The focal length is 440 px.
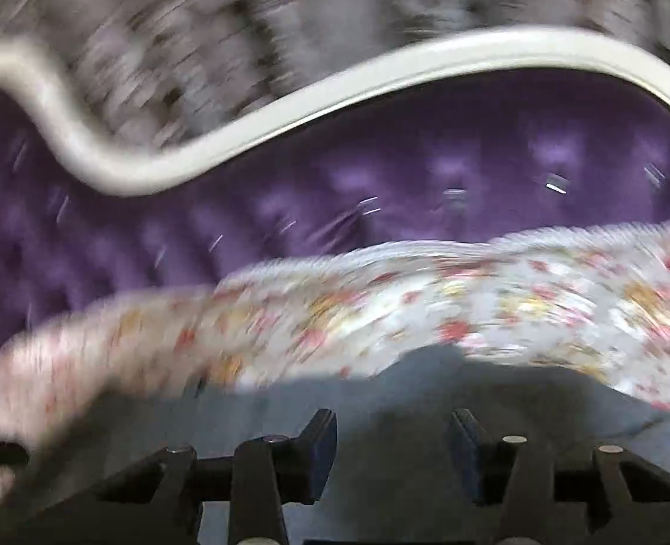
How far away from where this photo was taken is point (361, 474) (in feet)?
0.623

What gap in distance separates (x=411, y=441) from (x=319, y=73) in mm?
368

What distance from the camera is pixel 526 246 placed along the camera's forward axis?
34.4cm

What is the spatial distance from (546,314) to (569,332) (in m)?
0.023

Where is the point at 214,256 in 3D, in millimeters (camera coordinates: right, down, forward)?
(-140, -20, 502)

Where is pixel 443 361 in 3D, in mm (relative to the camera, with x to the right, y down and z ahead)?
(61, 50, 241)

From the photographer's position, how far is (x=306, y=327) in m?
0.334

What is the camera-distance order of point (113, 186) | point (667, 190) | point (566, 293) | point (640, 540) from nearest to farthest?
point (640, 540)
point (566, 293)
point (667, 190)
point (113, 186)

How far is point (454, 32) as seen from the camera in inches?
14.89

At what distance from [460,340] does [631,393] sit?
111mm

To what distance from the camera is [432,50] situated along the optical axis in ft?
1.212

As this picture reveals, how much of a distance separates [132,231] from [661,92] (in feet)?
2.021

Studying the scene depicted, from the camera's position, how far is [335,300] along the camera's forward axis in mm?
350

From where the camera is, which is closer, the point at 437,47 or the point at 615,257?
the point at 615,257

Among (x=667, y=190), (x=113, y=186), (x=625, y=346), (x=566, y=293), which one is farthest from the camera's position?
(x=113, y=186)

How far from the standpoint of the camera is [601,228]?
343 millimetres

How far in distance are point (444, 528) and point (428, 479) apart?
0.028 meters

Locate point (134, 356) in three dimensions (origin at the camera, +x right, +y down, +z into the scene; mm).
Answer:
(-194, 74, 386)

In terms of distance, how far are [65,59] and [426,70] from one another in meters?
0.572

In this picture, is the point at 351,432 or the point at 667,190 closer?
the point at 351,432

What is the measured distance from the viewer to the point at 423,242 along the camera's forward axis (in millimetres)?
401

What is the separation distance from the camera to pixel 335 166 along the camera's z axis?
16.29 inches

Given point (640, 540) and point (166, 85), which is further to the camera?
point (166, 85)
